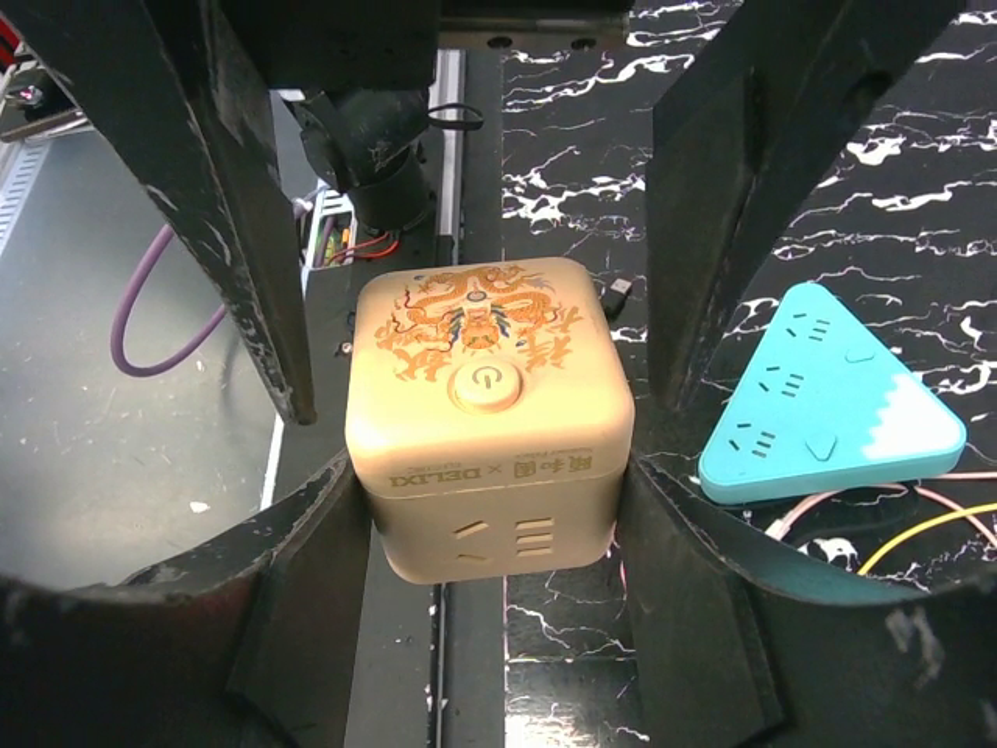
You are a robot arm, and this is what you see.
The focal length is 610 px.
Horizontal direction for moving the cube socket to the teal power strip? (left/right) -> right
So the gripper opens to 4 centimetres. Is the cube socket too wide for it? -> yes
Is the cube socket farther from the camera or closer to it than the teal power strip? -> closer
